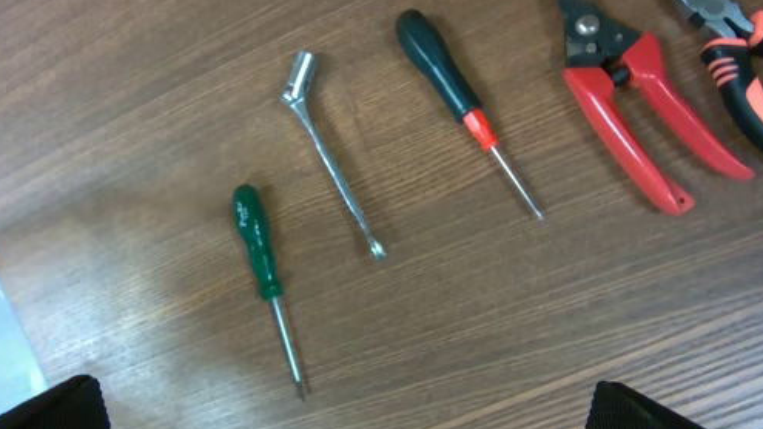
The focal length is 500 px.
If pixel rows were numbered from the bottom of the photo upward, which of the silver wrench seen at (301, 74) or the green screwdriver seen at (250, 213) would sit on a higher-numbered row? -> the silver wrench
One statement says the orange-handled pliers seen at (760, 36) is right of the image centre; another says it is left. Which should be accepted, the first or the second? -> the first
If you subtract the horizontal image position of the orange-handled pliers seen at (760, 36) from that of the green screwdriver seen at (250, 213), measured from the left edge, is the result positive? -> no
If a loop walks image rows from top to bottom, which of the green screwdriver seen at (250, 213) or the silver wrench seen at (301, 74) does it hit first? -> the silver wrench
